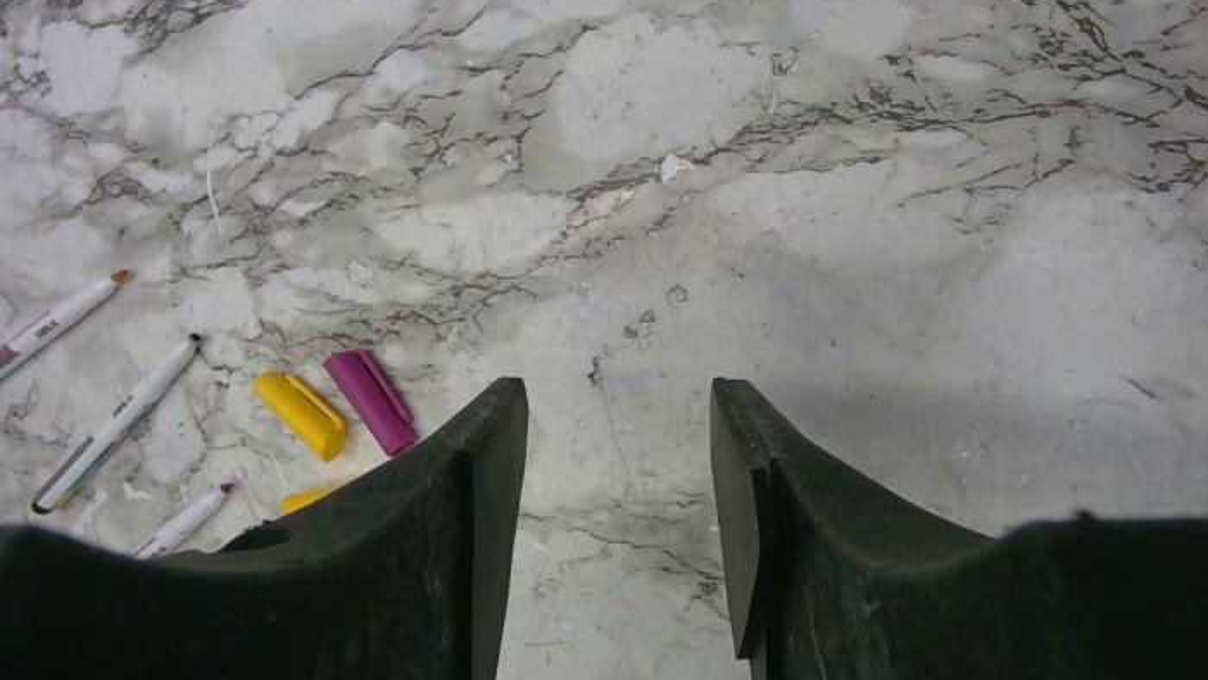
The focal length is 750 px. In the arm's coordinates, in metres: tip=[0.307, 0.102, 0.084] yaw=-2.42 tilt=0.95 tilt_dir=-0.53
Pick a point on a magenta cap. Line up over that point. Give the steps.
Magenta cap: pixel (351, 365)
Where the gripper would land: (727, 366)
Gap right in the picture: about -0.132 m
Gap up in the picture: about -0.002 m
Picture right, in the arm's axes = (cos(yaw), sin(yaw)) = (cos(-2.42), sin(-2.42)) = (-0.751, -0.661)
Picture up, in the arm's axes = (-sin(yaw), cos(yaw)) = (0.661, -0.751)
Move = gap right * picture right + gap up * picture up = -0.132 * (-0.751, -0.661) + (-0.002) * (0.661, -0.751) = (0.098, 0.089) m
Goal = tip + move = (0.307, 0.102) + (0.098, 0.089) = (0.405, 0.191) m
Length of the move = sqrt(0.098^2 + 0.089^2) = 0.132 m
Lined up before moving (within 0.02 m)? 0.132 >= 0.02, so no
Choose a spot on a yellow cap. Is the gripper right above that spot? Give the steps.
Yellow cap: pixel (285, 394)
Where the gripper would land: (727, 366)
Gap right in the picture: about -0.164 m
Gap up in the picture: about -0.013 m
Picture right, in the arm's axes = (cos(yaw), sin(yaw)) = (cos(-2.42), sin(-2.42)) = (-0.751, -0.661)
Picture up, in the arm's axes = (-sin(yaw), cos(yaw)) = (0.661, -0.751)
Move = gap right * picture right + gap up * picture up = -0.164 * (-0.751, -0.661) + (-0.013) * (0.661, -0.751) = (0.115, 0.118) m
Goal = tip + move = (0.307, 0.102) + (0.115, 0.118) = (0.422, 0.220) m
Length of the move = sqrt(0.115^2 + 0.118^2) = 0.165 m
Lined up (within 0.02 m)? 0.165 >= 0.02, so no
